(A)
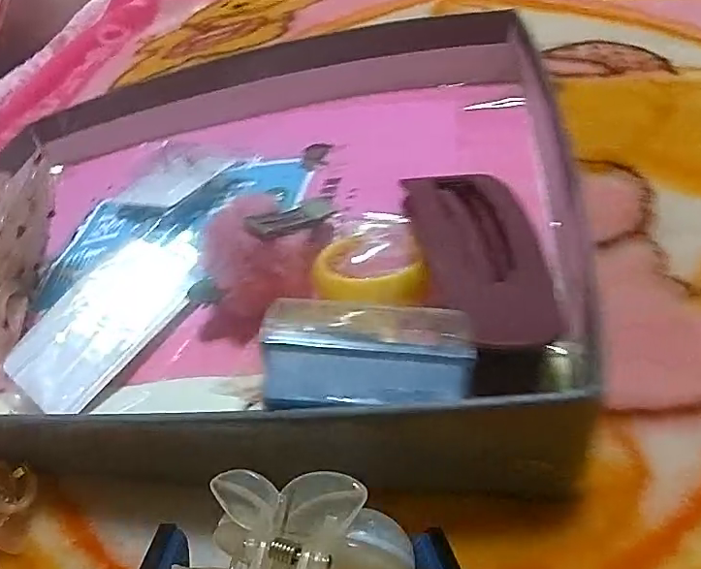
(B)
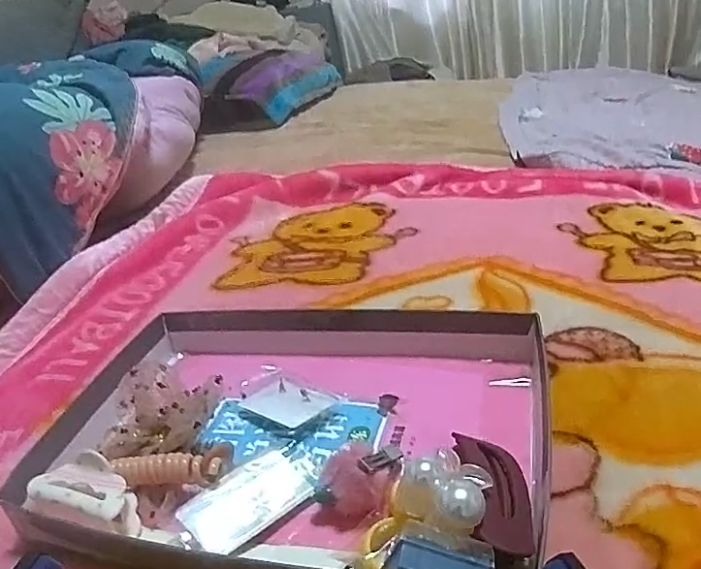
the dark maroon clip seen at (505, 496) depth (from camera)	27.8 centimetres.
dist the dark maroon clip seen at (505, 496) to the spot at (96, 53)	120.0 centimetres.
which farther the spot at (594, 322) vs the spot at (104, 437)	The spot at (594, 322).
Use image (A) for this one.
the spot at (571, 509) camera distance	12.7 centimetres.
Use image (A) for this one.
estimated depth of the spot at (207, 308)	20.6 centimetres.
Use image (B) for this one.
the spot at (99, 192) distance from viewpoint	68.4 centimetres.
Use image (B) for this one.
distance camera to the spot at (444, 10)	256.6 centimetres.
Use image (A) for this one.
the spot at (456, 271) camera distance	15.6 centimetres.
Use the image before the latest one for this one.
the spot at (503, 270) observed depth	15.2 centimetres.
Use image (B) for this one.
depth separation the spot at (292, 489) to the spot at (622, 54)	216.5 centimetres.
